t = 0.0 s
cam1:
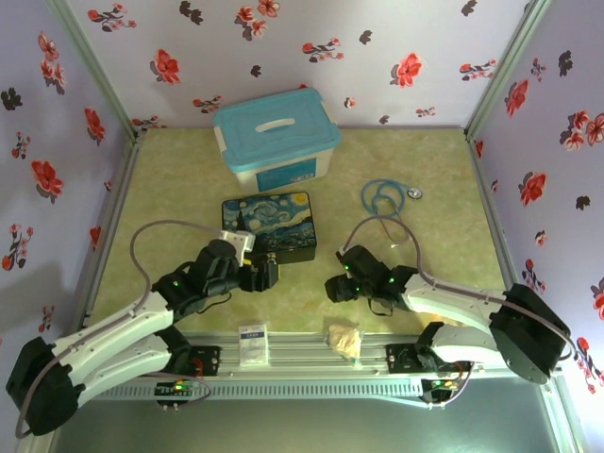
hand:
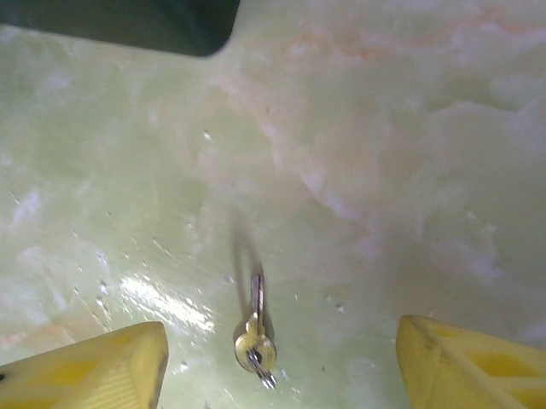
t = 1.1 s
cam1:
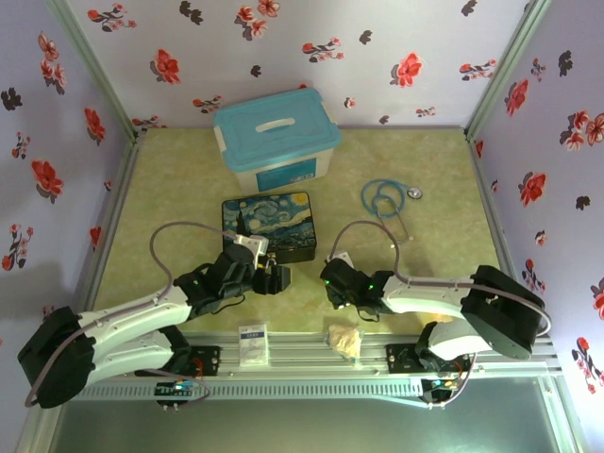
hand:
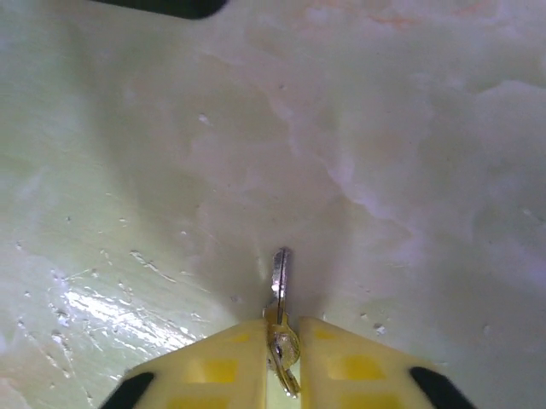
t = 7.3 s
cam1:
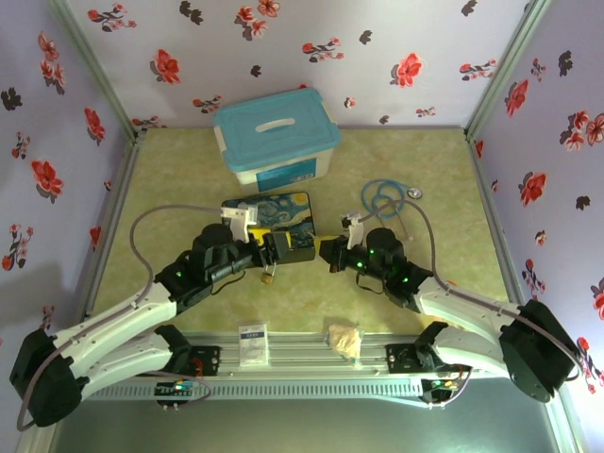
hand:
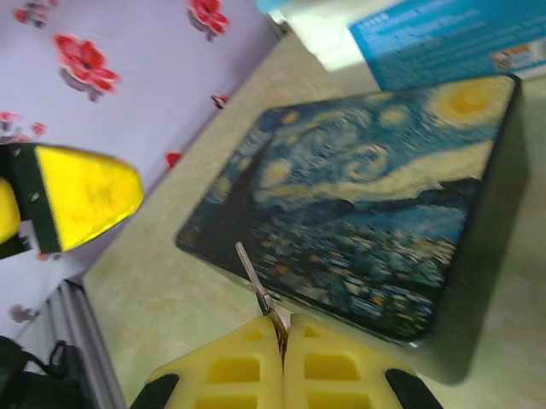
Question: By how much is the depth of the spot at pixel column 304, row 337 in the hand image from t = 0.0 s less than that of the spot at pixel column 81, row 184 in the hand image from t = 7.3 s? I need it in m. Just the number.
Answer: 0.053

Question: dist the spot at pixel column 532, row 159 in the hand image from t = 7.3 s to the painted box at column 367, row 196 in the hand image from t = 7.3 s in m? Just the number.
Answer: 0.147

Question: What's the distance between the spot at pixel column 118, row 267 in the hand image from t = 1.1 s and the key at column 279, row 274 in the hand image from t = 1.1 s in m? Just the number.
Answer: 0.050

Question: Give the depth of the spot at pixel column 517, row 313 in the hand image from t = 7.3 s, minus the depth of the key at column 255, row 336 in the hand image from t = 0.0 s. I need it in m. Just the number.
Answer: 0.078

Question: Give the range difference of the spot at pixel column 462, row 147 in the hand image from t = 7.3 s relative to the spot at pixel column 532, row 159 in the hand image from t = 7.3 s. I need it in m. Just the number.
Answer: -0.062

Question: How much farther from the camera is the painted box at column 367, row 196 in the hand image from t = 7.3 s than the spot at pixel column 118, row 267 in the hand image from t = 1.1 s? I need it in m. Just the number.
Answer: 0.107

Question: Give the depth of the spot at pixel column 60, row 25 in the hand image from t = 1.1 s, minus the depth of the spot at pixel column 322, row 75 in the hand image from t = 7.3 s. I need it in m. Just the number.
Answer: -0.415

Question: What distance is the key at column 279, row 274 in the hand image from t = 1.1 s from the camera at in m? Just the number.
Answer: 0.098

